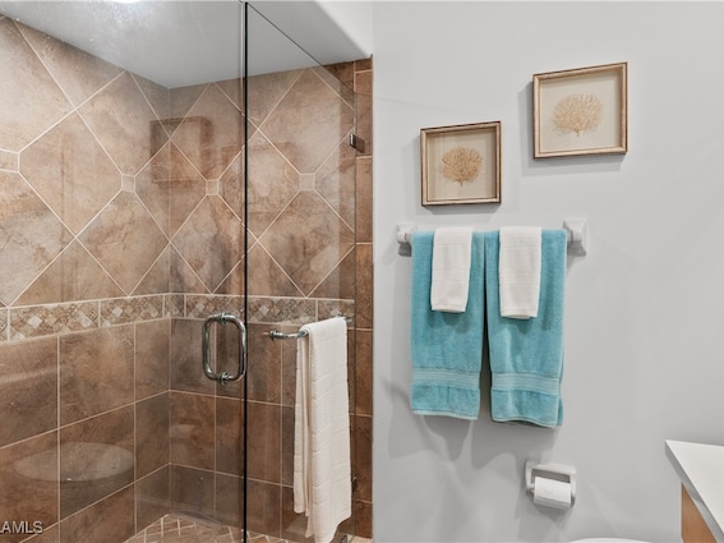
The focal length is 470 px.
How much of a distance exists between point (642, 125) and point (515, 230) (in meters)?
0.50

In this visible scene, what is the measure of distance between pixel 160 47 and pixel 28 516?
3.16ft

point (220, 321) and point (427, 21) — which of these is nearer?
point (220, 321)

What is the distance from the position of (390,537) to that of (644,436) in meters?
0.96

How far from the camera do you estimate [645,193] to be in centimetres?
147

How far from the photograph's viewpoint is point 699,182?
142 centimetres

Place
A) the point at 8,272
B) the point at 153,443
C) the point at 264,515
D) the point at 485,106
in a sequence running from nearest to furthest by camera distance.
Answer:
the point at 8,272, the point at 153,443, the point at 264,515, the point at 485,106

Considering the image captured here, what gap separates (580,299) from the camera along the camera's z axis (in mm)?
1541

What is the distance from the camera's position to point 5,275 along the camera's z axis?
83cm

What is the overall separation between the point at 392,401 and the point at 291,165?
3.10 ft

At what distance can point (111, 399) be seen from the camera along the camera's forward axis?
95 centimetres

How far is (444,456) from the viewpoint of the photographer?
1.70 metres

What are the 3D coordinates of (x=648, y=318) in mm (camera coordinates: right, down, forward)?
(894, 148, 1472)

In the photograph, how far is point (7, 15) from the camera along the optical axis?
0.82 m

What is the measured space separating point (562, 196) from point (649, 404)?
71 centimetres

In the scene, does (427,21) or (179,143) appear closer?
(179,143)

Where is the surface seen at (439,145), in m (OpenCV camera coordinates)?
(0.28, -0.46, 1.70)

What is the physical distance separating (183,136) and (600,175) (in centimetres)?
125

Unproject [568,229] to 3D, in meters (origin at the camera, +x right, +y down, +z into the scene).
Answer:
(0.66, -0.13, 1.51)

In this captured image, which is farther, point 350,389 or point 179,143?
point 350,389

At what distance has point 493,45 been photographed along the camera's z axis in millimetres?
1626

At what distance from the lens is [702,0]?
4.62 ft

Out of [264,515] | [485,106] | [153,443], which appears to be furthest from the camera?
[485,106]
